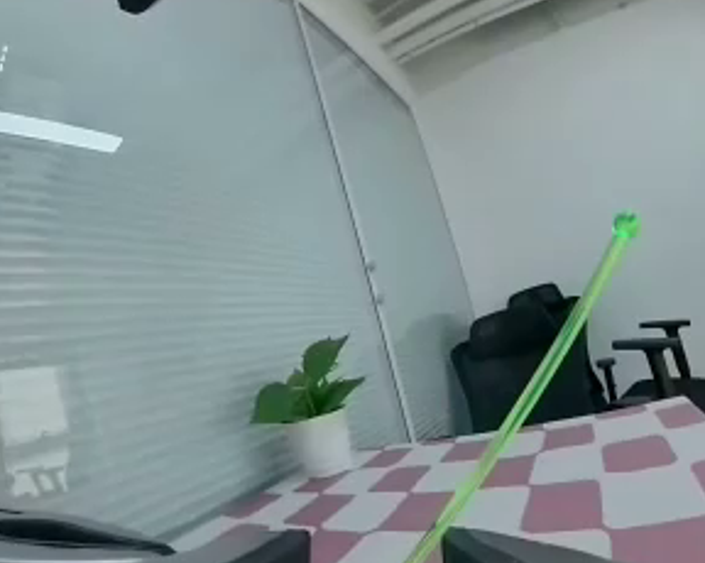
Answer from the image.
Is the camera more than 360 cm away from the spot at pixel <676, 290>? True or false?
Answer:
False.
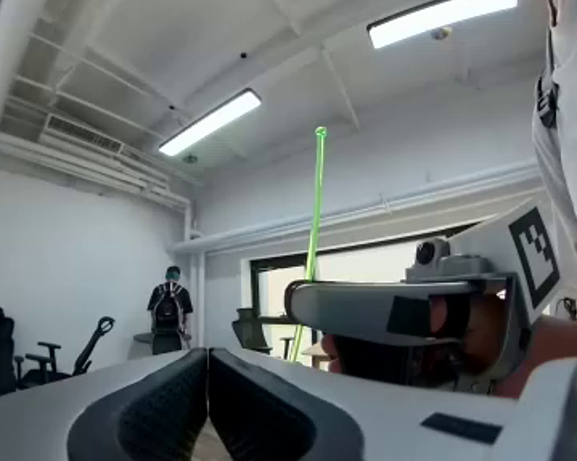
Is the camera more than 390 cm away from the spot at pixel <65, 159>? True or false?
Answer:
False.
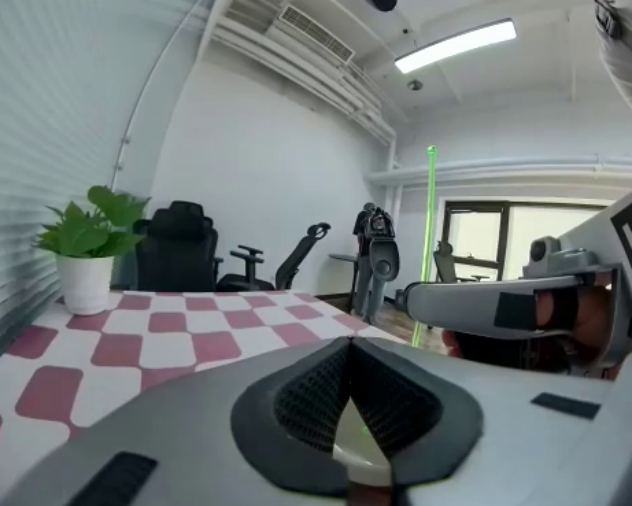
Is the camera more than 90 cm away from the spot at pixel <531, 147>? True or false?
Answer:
True.
